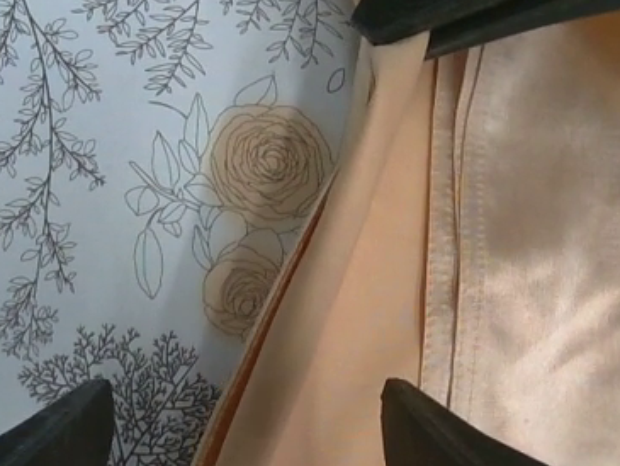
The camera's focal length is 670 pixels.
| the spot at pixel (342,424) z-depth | 0.192 m |
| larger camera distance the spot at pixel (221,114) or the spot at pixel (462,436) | the spot at pixel (221,114) |
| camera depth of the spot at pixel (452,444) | 0.102 m |
